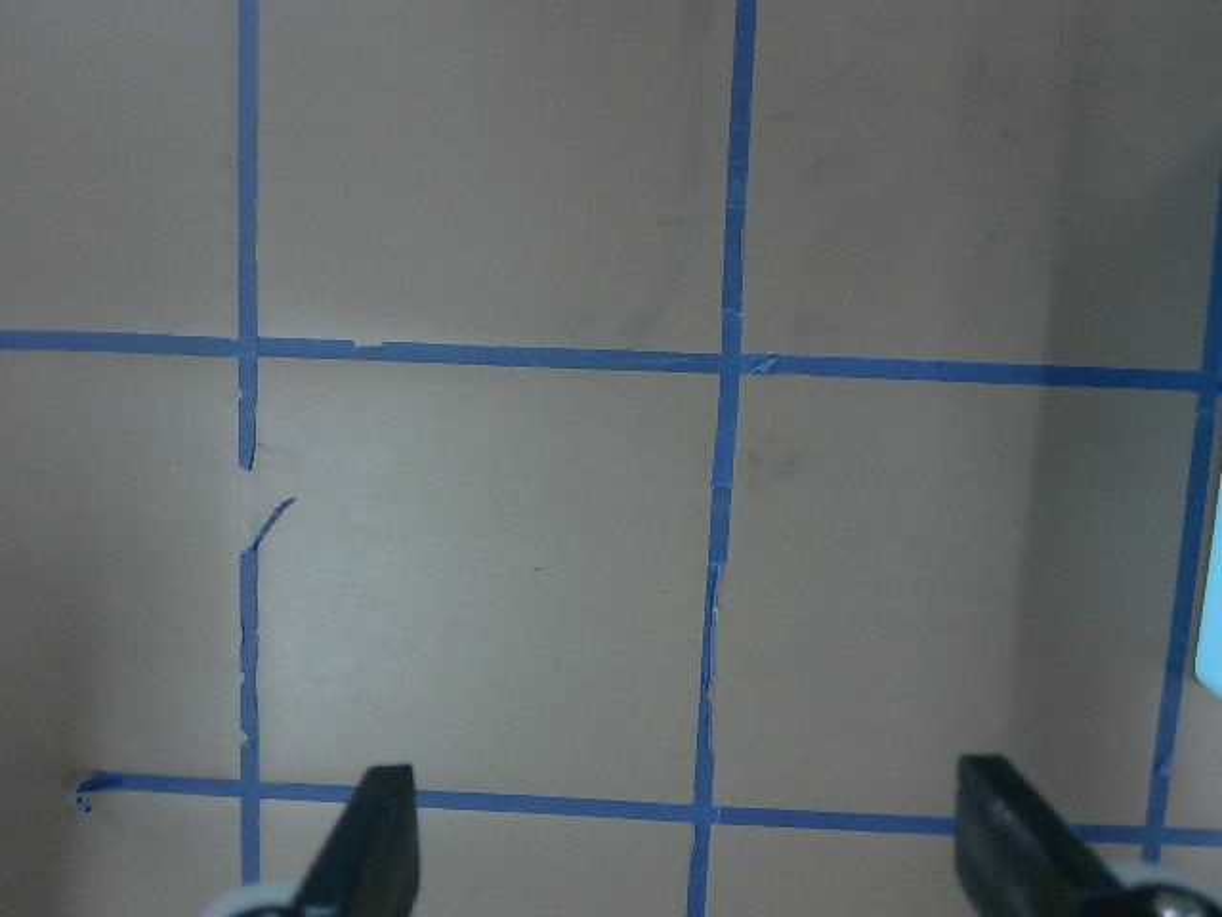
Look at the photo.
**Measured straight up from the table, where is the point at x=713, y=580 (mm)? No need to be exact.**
Measured up from the table, the point at x=713, y=580 is at 0 millimetres.

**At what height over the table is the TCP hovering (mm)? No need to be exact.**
The tool tip's height over the table is 301 millimetres.

